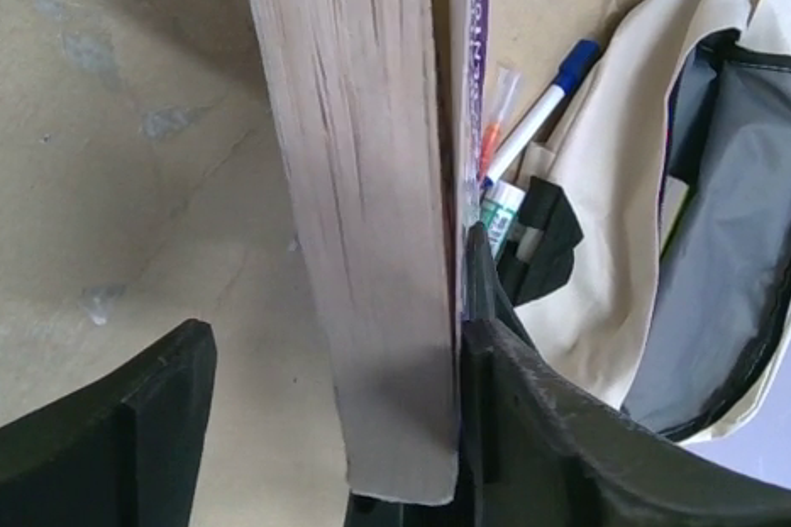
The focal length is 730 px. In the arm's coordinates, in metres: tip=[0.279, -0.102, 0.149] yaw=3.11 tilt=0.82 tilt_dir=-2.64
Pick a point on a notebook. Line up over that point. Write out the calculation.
Notebook: at (371, 139)
Where the gripper would land: (347, 333)
Error right in the image ≈ 0.001 m
Error up in the image ≈ 0.043 m
Image right, in the arm's axes = (cos(yaw), sin(yaw)) = (cos(3.11), sin(3.11)) = (-1.000, 0.032)
Image up, in the arm's axes = (-sin(yaw), cos(yaw)) = (-0.032, -1.000)
Move = error right × image right + error up × image up = 0.001 × (-1.000, 0.032) + 0.043 × (-0.032, -1.000) = (-0.002, -0.043) m
New position = tip + move = (0.279, -0.102) + (-0.002, -0.043) = (0.277, -0.145) m
Length of the move = √((-0.002)² + (-0.043)²) = 0.043 m
Lined up before moving (within 0.02 m)? 0.043 ≥ 0.02, so no
